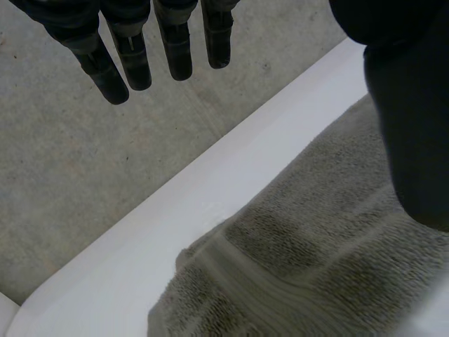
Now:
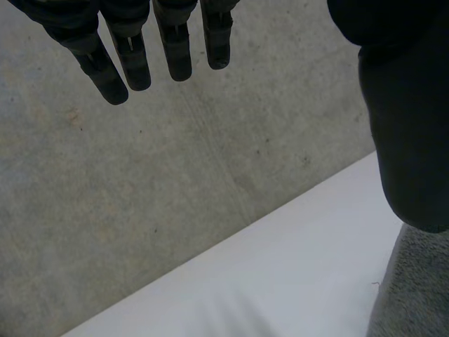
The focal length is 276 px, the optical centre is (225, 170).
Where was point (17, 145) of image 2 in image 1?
out of view
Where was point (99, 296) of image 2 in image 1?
[84, 231]
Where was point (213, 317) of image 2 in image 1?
[201, 209]
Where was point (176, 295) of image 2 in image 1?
[161, 208]
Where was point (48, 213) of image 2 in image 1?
[4, 156]
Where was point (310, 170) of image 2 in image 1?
[272, 76]
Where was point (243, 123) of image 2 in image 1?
[197, 33]
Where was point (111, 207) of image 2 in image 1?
[74, 140]
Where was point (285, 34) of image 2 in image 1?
out of view
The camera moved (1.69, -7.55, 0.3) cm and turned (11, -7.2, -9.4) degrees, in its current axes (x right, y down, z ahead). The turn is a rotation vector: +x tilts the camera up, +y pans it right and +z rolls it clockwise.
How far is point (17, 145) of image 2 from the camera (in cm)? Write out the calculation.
In image 1: out of view, so can't triangulate
Depth ≈ 56.3 cm
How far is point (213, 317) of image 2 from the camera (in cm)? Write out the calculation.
In image 1: (201, 209)
Lens distortion: small
Without the rotation = (201, 209) rotated by (-11, 7.2, 9.4) degrees = (225, 263)
Parallax in y = 263 - 317 = -54 px
Pixels from centre = 263 - 170 = 93 px
Depth = (focal length × move down - pixels from centre × move ahead) / parallax = (276 × (-7.55) - 93 × 0.3) / (-54) = (-2083.8 - 27.9) / (-54) = -2111.7 / (-54) = 39.1 cm
